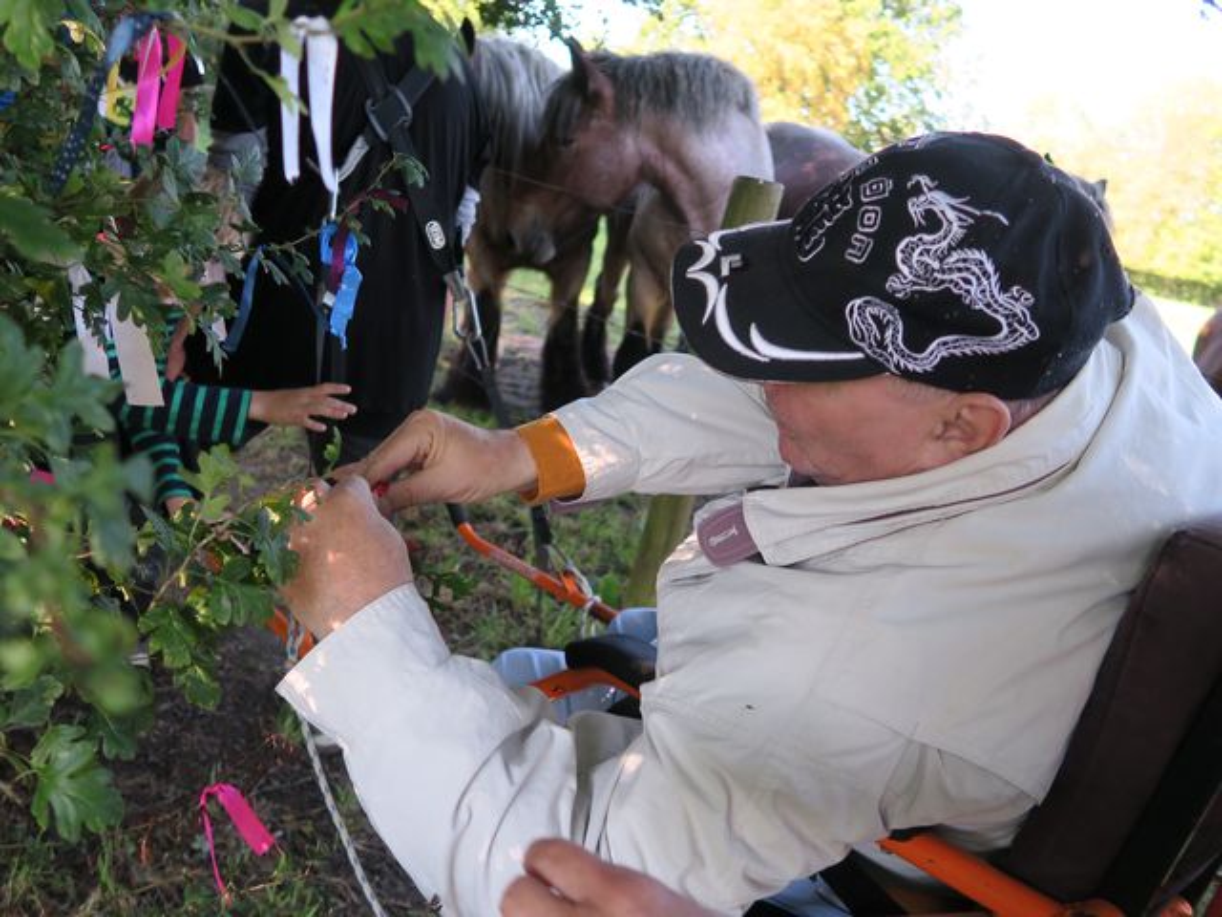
### Measure the straight-line distance from the black baseball cap near (911,277) to the lead rope near (491,386). Use mm.
896 mm.

### Identify the one closer to the camera: the lead rope near (491,386) or the black baseball cap.
The black baseball cap.

### depth check: pixel (888,562) beyond pixel (503,88)?
No.

### Pixel (1070,432) — depth, in mm?
1006 mm.

### distance camera pixel (795,547)
Use mm.
1010 mm.

### In three-dimensional space, how far apart are pixel (888,562) and pixel (795,547), in mm?
58 mm.

